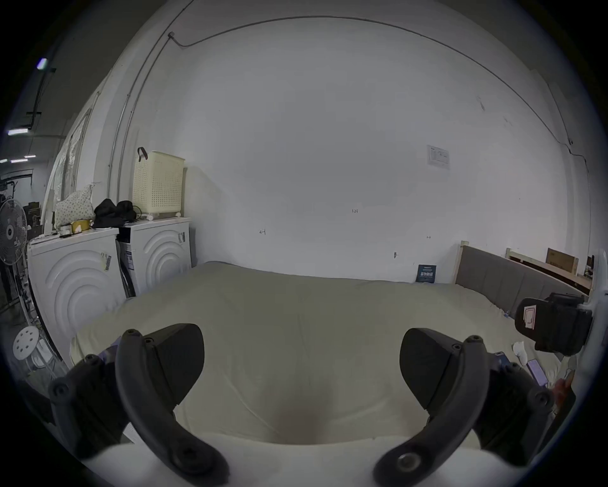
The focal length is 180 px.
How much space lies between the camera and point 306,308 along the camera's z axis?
784mm

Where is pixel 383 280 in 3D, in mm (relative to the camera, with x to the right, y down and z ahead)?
(593, 270, 1249)

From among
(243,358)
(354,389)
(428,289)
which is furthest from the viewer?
(428,289)

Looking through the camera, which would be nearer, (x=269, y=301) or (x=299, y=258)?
(x=269, y=301)

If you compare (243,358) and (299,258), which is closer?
(243,358)

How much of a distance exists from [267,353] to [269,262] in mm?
861

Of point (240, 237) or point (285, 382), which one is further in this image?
point (240, 237)

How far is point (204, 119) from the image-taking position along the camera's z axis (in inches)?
45.34

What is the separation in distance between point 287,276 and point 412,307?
78.1 centimetres

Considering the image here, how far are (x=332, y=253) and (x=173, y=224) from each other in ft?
3.751

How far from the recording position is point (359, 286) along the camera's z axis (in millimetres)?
1073

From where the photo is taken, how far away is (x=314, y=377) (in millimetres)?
403

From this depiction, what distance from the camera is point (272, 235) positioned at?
1273 millimetres

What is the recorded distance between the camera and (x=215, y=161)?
1.218m

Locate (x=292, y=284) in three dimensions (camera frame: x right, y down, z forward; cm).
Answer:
(-6.9, 23.8, 103.4)

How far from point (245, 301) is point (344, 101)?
1.464m

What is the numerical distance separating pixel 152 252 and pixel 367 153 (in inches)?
60.93

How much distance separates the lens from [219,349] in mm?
459

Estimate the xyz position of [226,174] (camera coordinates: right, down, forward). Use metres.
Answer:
(-0.594, -0.535, 1.228)

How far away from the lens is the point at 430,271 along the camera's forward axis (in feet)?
3.895

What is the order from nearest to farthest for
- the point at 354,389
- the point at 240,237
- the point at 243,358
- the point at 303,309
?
the point at 354,389
the point at 243,358
the point at 303,309
the point at 240,237

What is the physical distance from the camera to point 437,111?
950mm

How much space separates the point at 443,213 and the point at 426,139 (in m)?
0.594
